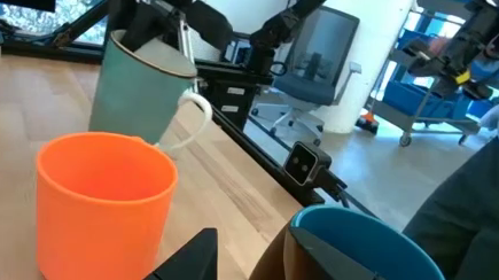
If the orange mug near 101,216 and the blue mug near 384,246 were accidentally swapped, on which side of the blue mug near 384,246 would the orange mug near 101,216 then be, right or left? -> right
In the picture, if the orange mug near 101,216 slid a little to the left, would the sideways gap between the orange mug near 101,216 and the blue mug near 384,246 widen? -> yes
